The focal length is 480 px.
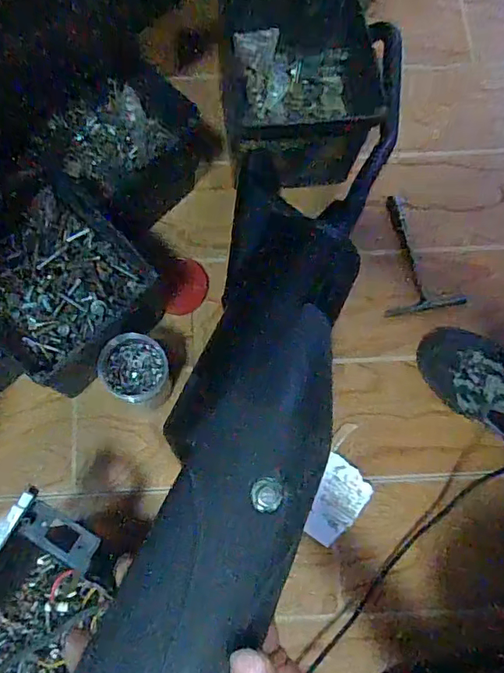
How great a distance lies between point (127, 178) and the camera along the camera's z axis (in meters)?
0.640

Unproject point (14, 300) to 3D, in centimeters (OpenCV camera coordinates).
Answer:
(-26.6, -3.8, 52.0)

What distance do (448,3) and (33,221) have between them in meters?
0.683

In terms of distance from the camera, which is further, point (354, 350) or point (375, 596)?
point (354, 350)

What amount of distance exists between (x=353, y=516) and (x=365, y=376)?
0.563 ft

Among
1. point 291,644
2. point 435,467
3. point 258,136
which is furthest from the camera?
point 258,136

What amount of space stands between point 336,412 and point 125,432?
0.261 metres

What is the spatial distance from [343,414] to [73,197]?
1.427ft

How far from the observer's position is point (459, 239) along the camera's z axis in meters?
0.691

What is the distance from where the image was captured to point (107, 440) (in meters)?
0.571

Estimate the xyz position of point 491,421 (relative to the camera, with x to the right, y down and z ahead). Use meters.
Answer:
(0.270, 0.101, 0.572)

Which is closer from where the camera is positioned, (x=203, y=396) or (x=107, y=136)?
(x=203, y=396)

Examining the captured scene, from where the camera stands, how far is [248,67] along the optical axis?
2.238 ft

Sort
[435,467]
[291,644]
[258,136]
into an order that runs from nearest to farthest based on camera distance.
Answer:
[291,644], [435,467], [258,136]

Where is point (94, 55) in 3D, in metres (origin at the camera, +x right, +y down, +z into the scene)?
(-0.187, -0.325, 0.581)

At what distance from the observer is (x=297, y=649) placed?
0.508m

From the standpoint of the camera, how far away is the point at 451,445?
0.598 m

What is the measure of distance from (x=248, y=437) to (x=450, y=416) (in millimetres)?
260

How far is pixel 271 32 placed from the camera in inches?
26.02

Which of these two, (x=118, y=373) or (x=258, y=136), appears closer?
(x=118, y=373)

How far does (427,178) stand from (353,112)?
0.135 meters

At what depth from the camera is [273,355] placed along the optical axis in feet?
1.879

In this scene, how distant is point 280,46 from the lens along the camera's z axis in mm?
670
